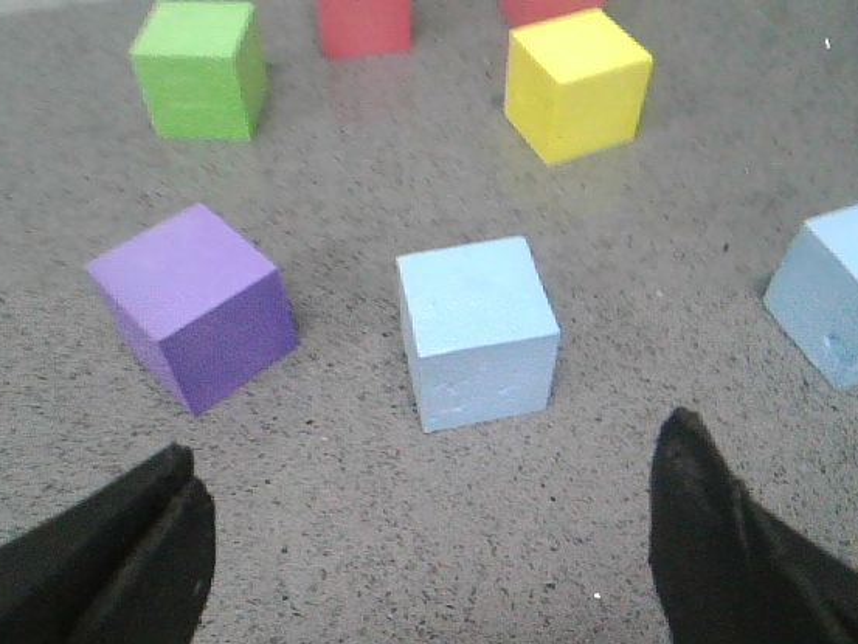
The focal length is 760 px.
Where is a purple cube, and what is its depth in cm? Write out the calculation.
Position in the image: (196, 301)
Edges: (151, 229), (250, 377)
Apparent size = √((250 − 151)² + (377 − 229)²) = 178 px
True size ≈ 8.0 cm
Distance = focal length × true size ÷ apparent size = 760 × 8.0 ÷ 178 = 34.2 cm
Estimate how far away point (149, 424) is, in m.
0.352
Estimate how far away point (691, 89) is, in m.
0.512
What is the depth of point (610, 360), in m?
0.374
